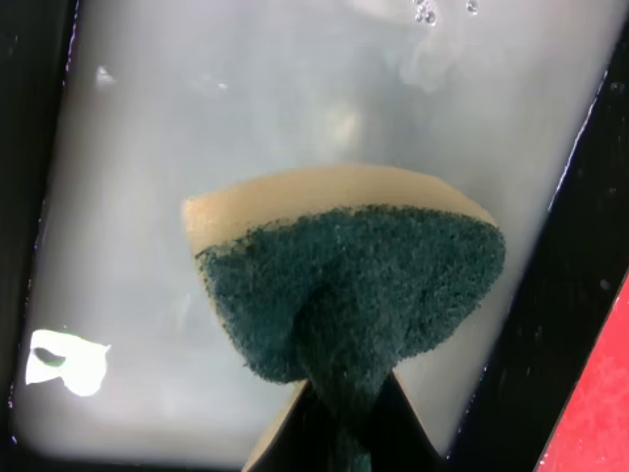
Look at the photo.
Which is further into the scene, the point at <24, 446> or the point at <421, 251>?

point at <24, 446>

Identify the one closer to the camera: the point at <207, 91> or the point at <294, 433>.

point at <294, 433>

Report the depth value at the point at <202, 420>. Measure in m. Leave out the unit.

0.164

